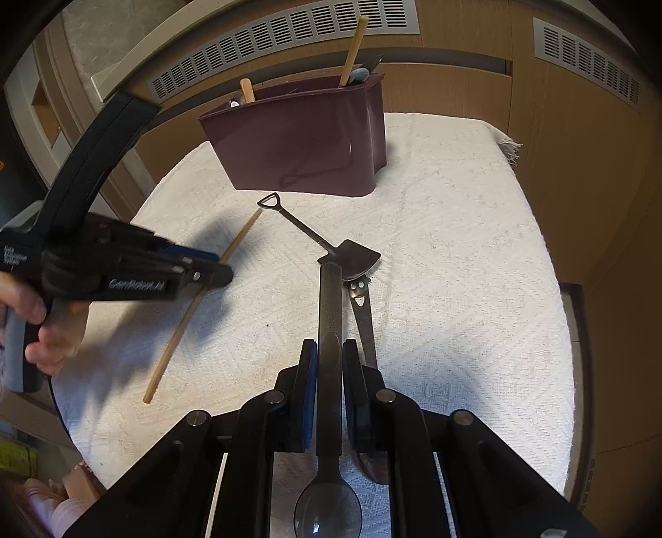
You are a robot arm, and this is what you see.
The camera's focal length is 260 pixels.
est. distance the chopstick at <238, 238> to the shovel blade at <356, 257>: 4 inches
Distance (the dark metal spoon at <330, 298>, the white cloth at <455, 248>): 4 inches
camera-nearest of the point at <366, 288> and the chopstick at <238, 238>: the point at <366, 288>
estimated 3D distance, the point at <213, 97> to the point at <405, 198>: 18 inches
real distance the point at <169, 359> to the point at <505, 281>: 10 inches
the white cloth at <455, 248> z-depth: 6 inches
